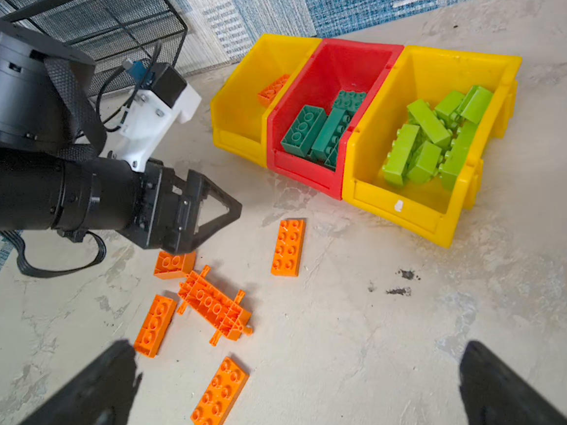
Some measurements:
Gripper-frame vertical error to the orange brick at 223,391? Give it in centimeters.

Move the gripper 24.4 centimeters down.

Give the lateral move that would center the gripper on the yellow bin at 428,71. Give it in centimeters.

15.5 centimeters to the right, approximately.

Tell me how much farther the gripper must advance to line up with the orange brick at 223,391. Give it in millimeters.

Roughly 147 millimeters.

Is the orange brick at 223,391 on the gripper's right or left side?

Confirmed: left.

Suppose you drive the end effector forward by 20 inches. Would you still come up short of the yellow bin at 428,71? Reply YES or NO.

NO

